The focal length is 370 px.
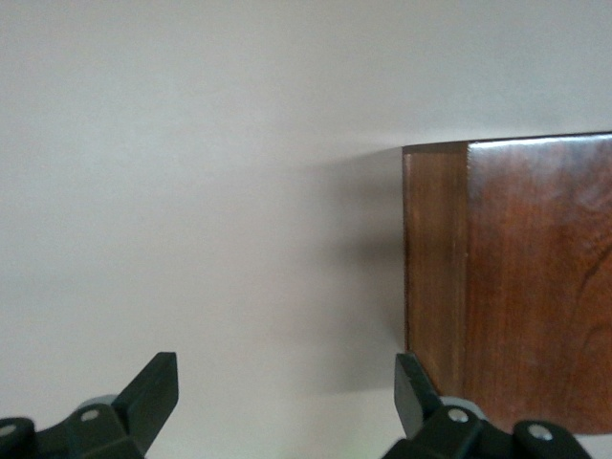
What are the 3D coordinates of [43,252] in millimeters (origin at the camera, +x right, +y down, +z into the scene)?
(-410, 30, 568)

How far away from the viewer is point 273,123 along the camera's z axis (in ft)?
1.800

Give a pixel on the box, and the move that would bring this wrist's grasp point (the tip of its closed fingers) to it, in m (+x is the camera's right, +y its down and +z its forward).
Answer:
(516, 277), offset (0.228, -0.016, 0.222)

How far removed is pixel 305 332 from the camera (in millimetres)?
615

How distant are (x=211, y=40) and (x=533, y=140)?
43.3 centimetres

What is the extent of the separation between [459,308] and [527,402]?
0.138 metres

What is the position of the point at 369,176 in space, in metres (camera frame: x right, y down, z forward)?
(0.093, -0.088, 0.570)

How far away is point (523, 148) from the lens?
360 mm

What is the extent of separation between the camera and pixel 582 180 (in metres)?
0.369

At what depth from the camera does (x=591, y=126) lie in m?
0.569

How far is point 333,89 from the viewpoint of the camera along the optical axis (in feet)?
1.780

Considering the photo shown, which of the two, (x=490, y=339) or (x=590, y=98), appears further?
(x=590, y=98)

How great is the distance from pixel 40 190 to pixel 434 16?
63.4 centimetres

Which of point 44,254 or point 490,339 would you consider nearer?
point 490,339

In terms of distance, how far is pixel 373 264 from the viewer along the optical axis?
597 mm

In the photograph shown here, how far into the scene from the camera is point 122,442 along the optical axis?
0.089 meters

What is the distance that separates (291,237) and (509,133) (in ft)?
1.222
